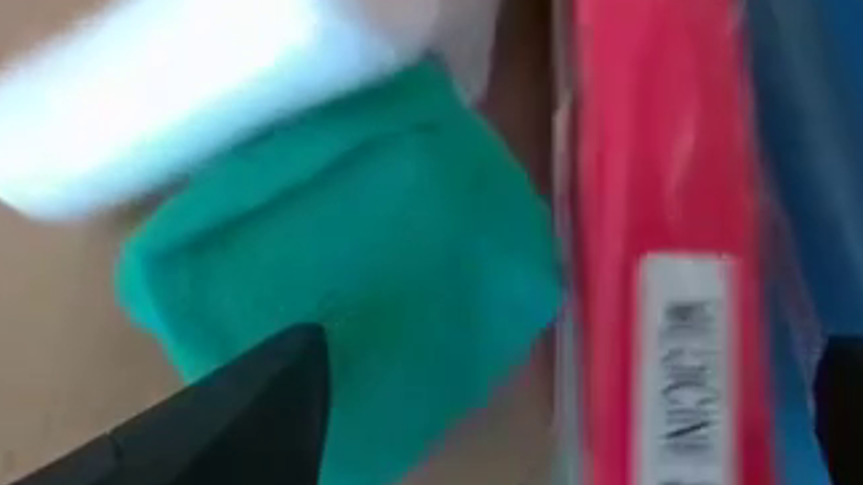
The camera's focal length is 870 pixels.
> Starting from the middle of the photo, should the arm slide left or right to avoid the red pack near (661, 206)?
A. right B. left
B.
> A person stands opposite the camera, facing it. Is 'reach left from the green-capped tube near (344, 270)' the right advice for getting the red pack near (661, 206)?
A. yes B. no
A.
